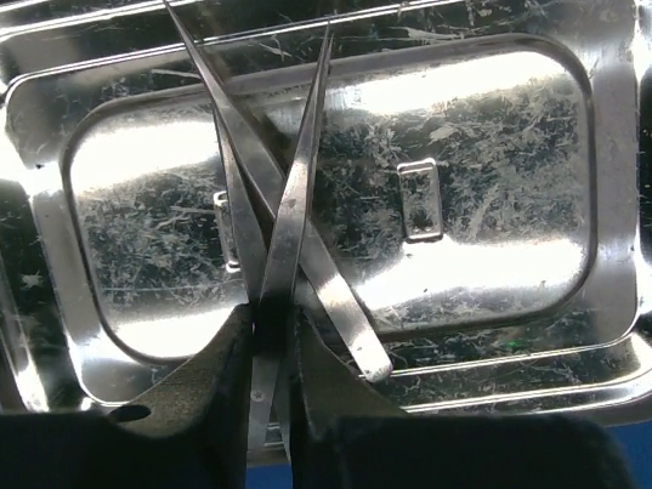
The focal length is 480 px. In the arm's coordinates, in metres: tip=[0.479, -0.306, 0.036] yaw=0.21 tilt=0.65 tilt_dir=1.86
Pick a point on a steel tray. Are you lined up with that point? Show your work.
Steel tray: pixel (498, 199)
Where the gripper would land if lowered vertically: (273, 311)
Gap right in the image ≈ 0.072 m
Gap up in the image ≈ 0.035 m
Image right, in the arm's axes = (cos(yaw), sin(yaw)) = (cos(0.21), sin(0.21)) = (0.978, 0.208)
Image up, in the arm's axes = (-sin(yaw), cos(yaw)) = (-0.208, 0.978)
Move = gap right * image right + gap up * image up = 0.072 * (0.978, 0.208) + 0.035 * (-0.208, 0.978) = (0.063, 0.049) m
Target = tip + move = (0.479, -0.306) + (0.063, 0.049) = (0.542, -0.257) m
Distance to move = sqrt(0.063^2 + 0.049^2) = 0.080 m
Lined up (within 0.02 m)? 0.080 >= 0.02, so no
